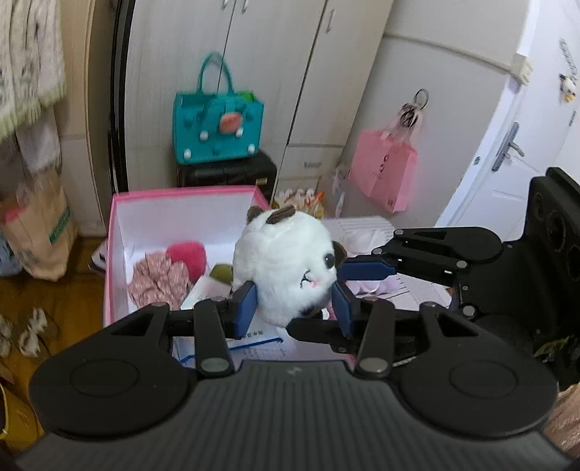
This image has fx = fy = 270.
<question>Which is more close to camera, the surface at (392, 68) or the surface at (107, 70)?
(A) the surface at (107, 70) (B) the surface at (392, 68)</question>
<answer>(A) the surface at (107, 70)</answer>
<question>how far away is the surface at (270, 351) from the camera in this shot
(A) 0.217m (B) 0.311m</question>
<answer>(B) 0.311m</answer>
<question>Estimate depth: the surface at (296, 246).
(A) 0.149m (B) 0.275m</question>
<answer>(A) 0.149m</answer>
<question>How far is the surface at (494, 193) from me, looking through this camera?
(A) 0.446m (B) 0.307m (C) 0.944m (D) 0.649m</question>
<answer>(C) 0.944m</answer>
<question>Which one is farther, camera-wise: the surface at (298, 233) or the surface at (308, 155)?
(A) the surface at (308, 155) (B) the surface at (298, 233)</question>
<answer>(A) the surface at (308, 155)</answer>
